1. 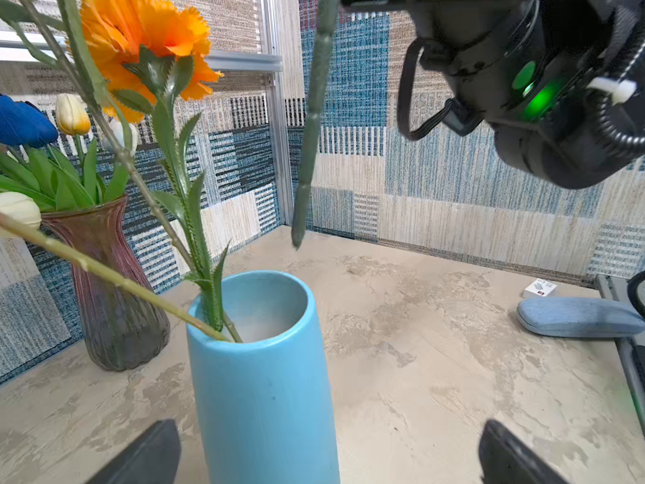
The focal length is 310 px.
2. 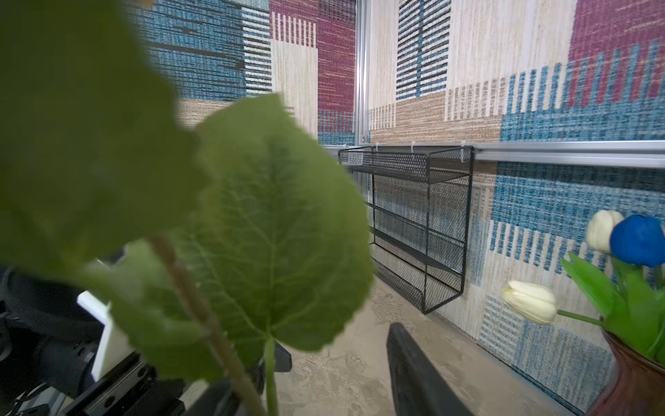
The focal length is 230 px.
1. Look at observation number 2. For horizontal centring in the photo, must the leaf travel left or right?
Left.
